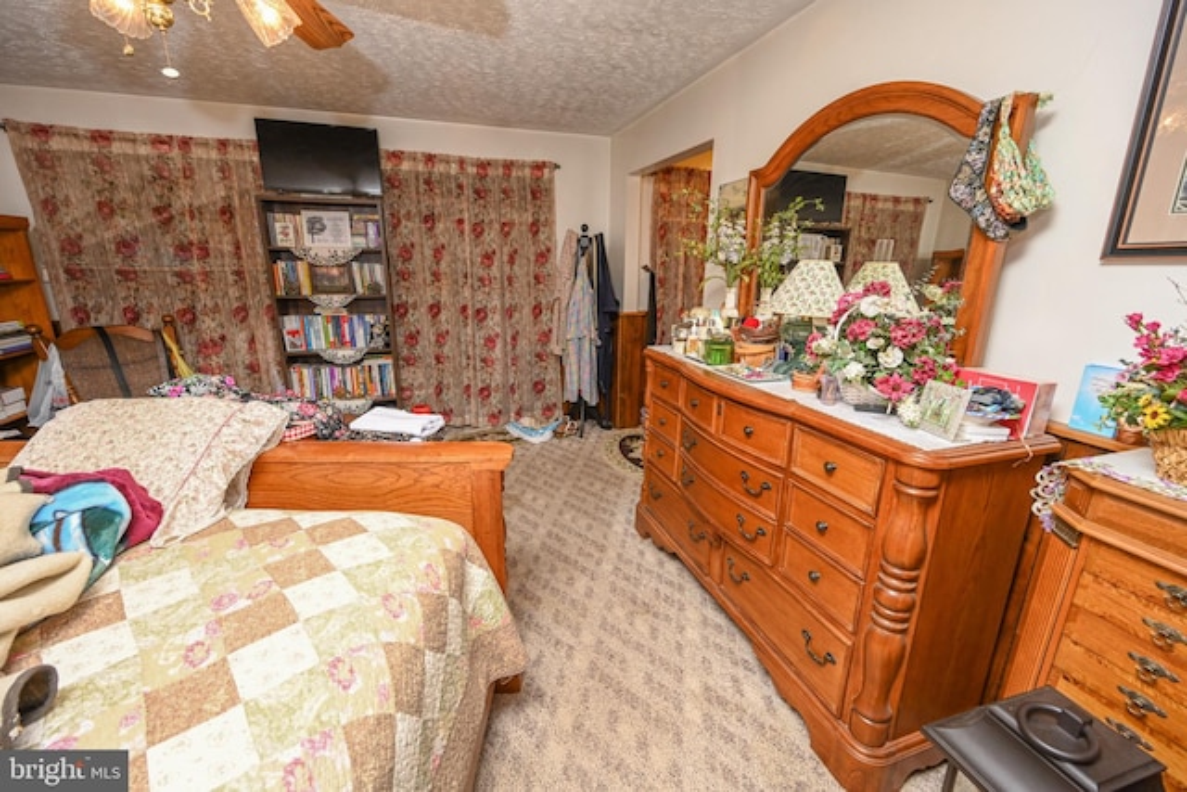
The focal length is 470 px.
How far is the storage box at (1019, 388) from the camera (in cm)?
110.2
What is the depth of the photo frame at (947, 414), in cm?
111.1
